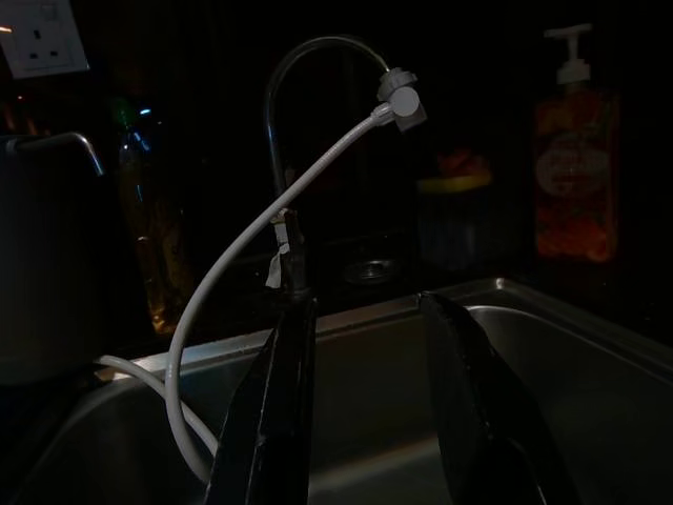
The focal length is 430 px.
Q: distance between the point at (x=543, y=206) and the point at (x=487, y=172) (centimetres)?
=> Around 8.3 centimetres.
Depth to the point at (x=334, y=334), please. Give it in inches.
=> Roughly 20.2 inches.
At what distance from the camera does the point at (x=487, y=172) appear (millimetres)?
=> Around 563 millimetres.
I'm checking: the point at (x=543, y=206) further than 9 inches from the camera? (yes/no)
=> yes
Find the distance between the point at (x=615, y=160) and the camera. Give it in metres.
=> About 0.493 metres from the camera.
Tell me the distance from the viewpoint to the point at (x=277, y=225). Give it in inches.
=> That's 21.4 inches.
